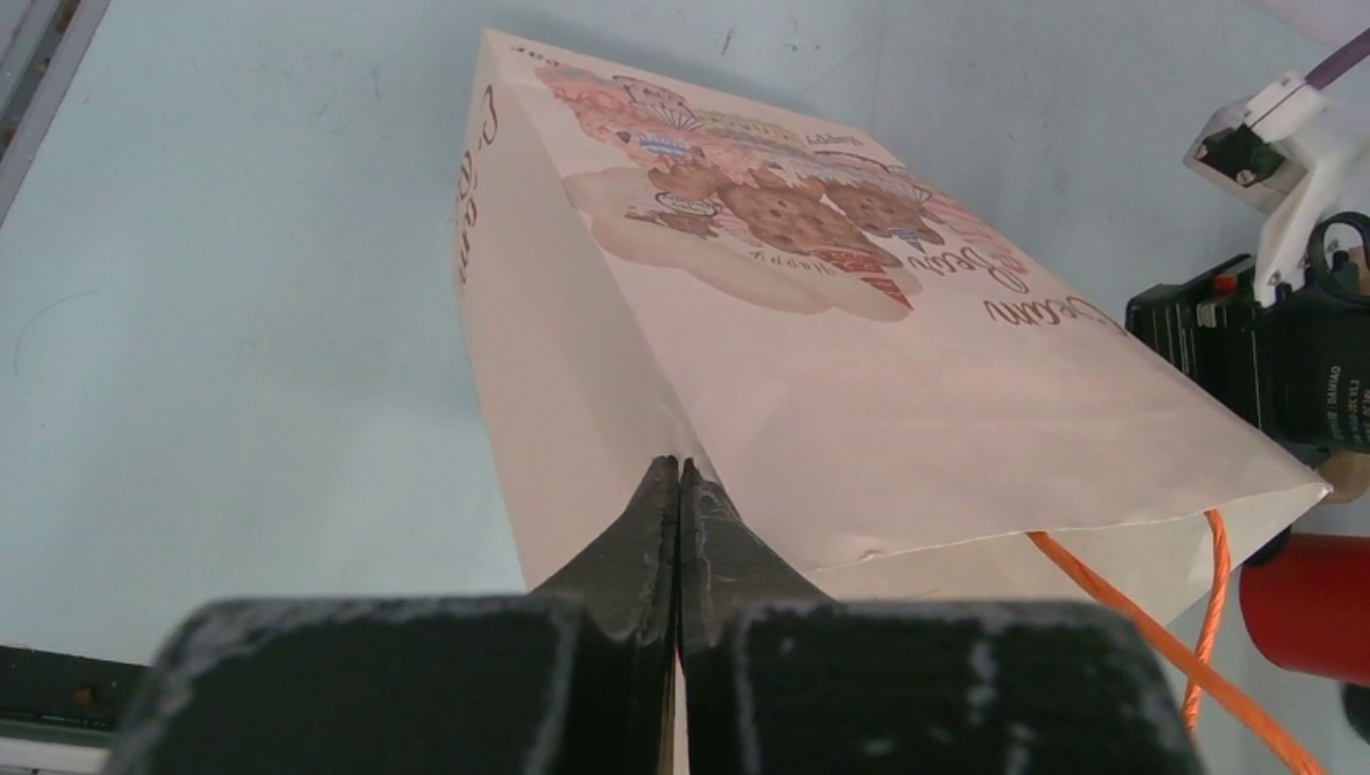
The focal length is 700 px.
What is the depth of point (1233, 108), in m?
0.256
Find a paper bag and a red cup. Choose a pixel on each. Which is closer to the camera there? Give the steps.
Paper bag: pixel (748, 310), depth: about 18.1 cm
Red cup: pixel (1306, 593), depth: about 49.2 cm
Depths: 18.1 < 49.2
Closer to the camera: paper bag
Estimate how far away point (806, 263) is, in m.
0.215
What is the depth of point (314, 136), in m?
0.373
